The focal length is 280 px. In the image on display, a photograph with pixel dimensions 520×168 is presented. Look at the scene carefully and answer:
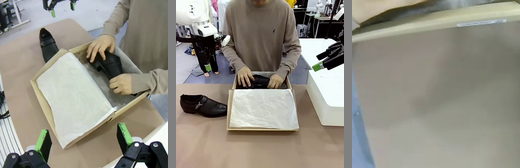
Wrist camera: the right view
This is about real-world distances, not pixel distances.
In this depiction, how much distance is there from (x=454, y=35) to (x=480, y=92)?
85mm

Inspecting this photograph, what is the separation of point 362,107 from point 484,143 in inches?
7.55

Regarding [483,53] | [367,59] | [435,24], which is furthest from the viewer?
[367,59]

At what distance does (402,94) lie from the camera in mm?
398

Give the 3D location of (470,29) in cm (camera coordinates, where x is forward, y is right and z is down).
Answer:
(36.1, 4.3, -7.2)

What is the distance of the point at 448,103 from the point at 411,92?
0.056 metres

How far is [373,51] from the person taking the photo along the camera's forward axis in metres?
0.393

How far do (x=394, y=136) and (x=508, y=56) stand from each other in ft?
0.673

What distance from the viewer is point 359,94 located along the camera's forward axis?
1.350 ft

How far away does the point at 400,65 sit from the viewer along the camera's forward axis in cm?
38.9

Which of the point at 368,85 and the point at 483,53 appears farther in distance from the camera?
the point at 368,85

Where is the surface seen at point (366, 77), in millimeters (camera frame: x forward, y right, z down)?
(404, -102, -11)

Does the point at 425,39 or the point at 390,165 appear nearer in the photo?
the point at 425,39

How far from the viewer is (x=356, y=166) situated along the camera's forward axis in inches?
61.86

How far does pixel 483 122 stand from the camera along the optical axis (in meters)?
0.384

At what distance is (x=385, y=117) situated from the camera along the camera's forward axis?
411mm

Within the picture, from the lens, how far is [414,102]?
15.64 inches

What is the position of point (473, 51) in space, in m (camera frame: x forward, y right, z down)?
(0.366, 0.050, -0.044)

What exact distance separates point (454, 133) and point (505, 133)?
75mm

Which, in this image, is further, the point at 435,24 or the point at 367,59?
the point at 367,59

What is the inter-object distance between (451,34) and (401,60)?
7.9 cm

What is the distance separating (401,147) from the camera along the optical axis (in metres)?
0.417

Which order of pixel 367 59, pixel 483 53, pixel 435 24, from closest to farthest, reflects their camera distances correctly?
pixel 435 24 < pixel 483 53 < pixel 367 59
